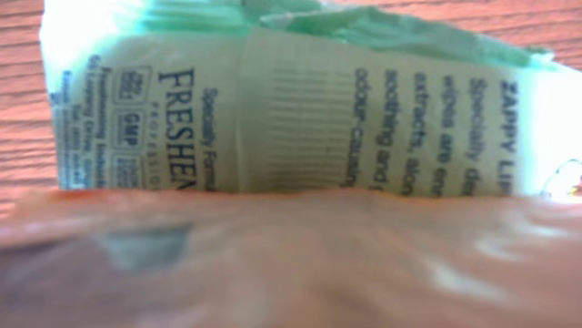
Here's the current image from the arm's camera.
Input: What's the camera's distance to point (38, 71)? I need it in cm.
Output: Close to 14.8cm.
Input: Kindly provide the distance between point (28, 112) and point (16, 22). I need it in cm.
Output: Somewhere around 4.4cm.
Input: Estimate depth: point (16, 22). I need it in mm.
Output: Close to 145mm.
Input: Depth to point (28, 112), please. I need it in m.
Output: Close to 0.150m.
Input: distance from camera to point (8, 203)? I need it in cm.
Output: It's 15.4cm away.
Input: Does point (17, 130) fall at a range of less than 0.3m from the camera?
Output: yes
